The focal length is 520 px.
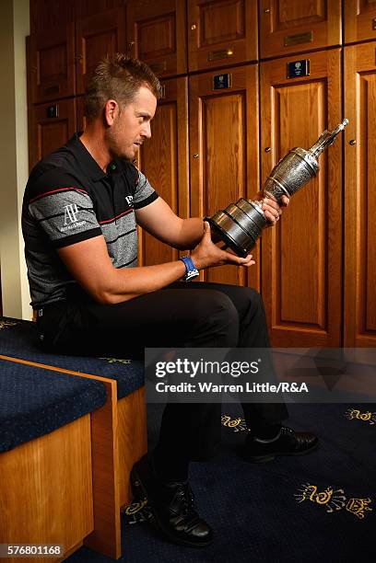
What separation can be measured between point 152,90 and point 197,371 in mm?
864

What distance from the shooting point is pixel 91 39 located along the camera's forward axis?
3.06 metres

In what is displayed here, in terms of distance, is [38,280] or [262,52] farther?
[262,52]

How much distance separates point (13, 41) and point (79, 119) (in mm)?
758

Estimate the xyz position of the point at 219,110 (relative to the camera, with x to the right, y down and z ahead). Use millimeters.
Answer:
(162, -873, 2633)

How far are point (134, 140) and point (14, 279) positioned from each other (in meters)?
2.26

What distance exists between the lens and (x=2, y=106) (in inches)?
134

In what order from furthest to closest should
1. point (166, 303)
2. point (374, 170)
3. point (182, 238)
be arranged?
point (374, 170) → point (182, 238) → point (166, 303)

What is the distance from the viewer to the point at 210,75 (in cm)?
264

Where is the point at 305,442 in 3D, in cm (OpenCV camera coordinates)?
(40, 55, 175)

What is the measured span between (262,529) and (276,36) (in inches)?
83.8

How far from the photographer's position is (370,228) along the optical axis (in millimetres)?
2303

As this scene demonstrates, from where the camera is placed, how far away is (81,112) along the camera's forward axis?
3.12m

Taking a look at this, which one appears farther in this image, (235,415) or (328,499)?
(235,415)

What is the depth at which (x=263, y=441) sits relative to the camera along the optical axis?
1698mm

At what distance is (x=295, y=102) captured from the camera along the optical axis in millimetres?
2420

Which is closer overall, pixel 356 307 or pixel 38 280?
pixel 38 280

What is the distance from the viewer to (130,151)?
158cm

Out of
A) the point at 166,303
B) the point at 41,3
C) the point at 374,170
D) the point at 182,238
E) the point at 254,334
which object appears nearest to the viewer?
the point at 166,303

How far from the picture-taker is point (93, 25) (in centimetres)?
302

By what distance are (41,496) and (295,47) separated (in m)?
2.18

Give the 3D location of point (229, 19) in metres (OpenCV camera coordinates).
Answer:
(0.21, -1.30, 2.56)

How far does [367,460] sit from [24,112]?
2922mm
